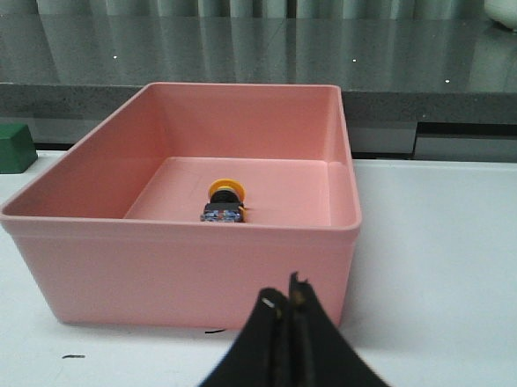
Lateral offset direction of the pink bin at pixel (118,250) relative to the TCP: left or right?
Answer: Left.
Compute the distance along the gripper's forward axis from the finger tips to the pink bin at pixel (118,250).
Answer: Roughly 15.7 cm.
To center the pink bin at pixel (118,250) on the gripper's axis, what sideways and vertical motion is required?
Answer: 10.9 cm to the left, 5.9 cm down.
